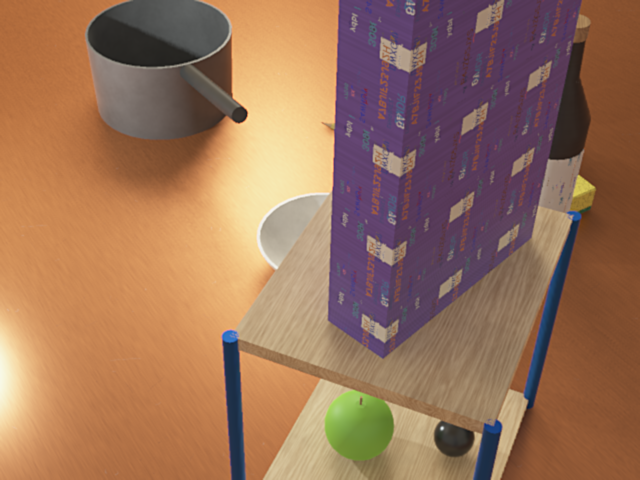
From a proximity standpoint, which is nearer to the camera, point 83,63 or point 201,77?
point 201,77

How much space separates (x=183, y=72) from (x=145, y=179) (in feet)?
0.486

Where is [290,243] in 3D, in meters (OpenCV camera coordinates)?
(-0.036, 0.004, 1.201)

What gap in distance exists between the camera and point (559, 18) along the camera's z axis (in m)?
0.681

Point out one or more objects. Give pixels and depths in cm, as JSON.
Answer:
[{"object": "ball", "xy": [453, 439], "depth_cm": 93.6}]

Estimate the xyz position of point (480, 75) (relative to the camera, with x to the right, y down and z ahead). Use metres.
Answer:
(0.103, -0.105, 0.636)

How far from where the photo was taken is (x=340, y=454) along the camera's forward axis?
0.939 m

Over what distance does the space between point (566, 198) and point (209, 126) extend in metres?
0.514

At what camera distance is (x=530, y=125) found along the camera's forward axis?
0.729 meters

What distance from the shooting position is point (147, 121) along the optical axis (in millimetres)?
1349

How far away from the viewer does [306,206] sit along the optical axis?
4.001 feet

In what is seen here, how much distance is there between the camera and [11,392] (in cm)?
102.8

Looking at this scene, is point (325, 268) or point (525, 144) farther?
point (325, 268)

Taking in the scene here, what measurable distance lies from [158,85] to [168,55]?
205 millimetres

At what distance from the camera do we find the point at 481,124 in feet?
2.197

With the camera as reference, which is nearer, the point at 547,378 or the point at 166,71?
the point at 547,378

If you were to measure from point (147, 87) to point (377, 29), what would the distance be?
2.583 ft

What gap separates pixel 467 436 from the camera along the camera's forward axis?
0.939 metres
